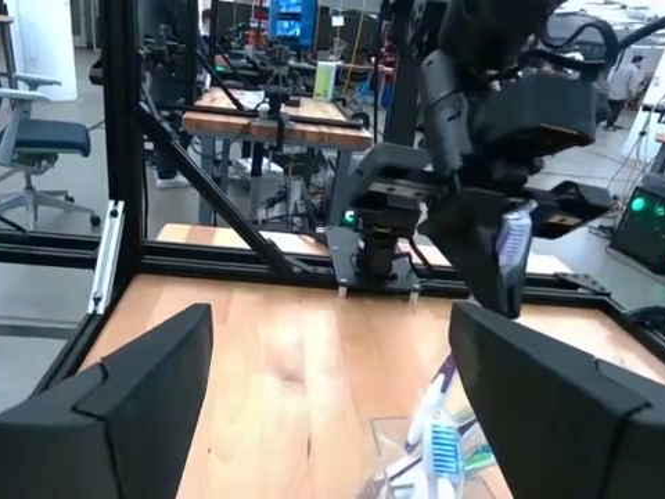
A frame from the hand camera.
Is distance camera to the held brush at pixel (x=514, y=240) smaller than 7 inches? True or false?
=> false
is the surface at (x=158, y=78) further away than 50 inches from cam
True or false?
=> true
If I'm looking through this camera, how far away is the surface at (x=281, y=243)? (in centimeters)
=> 76.5
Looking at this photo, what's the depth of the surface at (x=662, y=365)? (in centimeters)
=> 61.4
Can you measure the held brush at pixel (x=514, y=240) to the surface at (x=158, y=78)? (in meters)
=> 1.965
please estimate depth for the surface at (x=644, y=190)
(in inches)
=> 130.1
